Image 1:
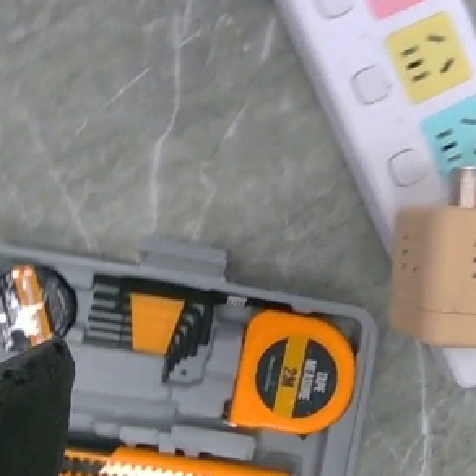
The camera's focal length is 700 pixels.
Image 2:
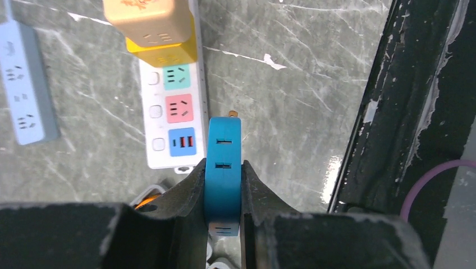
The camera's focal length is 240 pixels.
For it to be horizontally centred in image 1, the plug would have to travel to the left.
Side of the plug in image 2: left.
